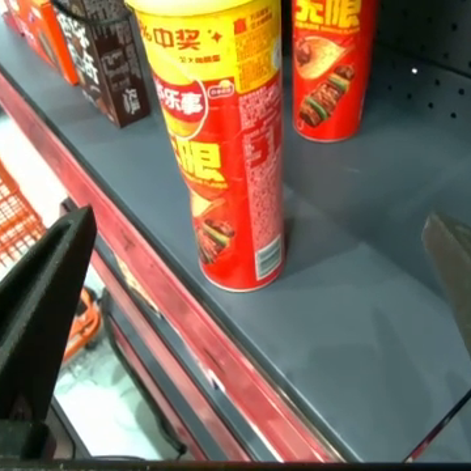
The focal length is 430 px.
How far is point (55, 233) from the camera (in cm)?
10.3
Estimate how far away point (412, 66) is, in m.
0.411
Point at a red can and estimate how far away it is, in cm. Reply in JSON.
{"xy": [334, 24], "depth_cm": 34.7}
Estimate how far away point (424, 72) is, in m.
0.406
